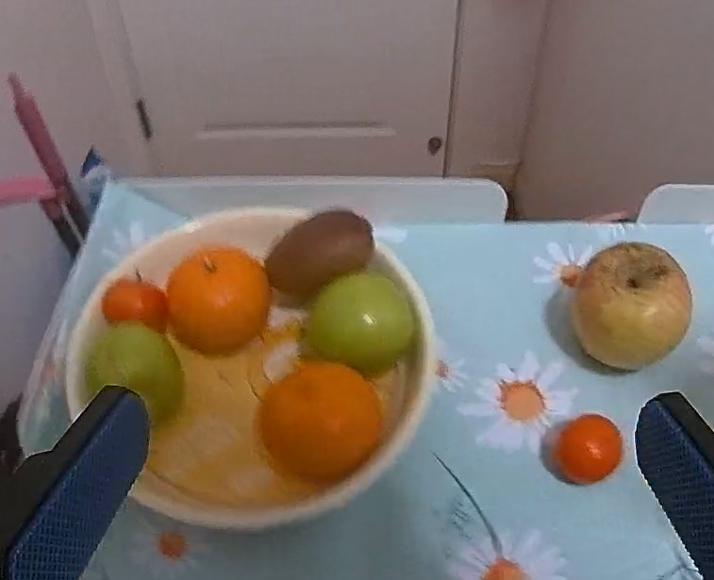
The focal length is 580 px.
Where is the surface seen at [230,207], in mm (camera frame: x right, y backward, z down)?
(-84, -378, -54)

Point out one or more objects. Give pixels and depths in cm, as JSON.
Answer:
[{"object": "yellowish apple", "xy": [632, 305], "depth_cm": 27.7}, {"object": "brown kiwi", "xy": [321, 251], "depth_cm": 30.6}, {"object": "small orange tangerine", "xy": [586, 448], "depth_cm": 25.9}, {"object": "cream round bowl", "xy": [249, 514], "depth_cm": 23.5}]

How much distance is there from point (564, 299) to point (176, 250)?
0.795 ft

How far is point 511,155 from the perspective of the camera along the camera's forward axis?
4.448ft

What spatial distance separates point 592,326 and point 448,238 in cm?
12.9

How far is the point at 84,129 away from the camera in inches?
43.56

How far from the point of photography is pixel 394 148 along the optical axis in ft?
4.551

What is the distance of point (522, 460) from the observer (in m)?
0.287

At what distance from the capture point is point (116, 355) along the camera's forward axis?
26.6 centimetres

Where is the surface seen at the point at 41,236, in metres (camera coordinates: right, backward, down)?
(-0.587, -0.966, -0.088)

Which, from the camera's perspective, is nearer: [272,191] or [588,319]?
[588,319]

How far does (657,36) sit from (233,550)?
0.722 metres

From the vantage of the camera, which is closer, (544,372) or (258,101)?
(544,372)

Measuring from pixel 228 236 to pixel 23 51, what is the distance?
2.619 feet

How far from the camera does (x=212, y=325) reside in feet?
0.971

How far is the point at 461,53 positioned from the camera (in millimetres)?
1174

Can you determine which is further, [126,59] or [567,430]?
[126,59]

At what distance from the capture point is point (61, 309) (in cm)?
29.7
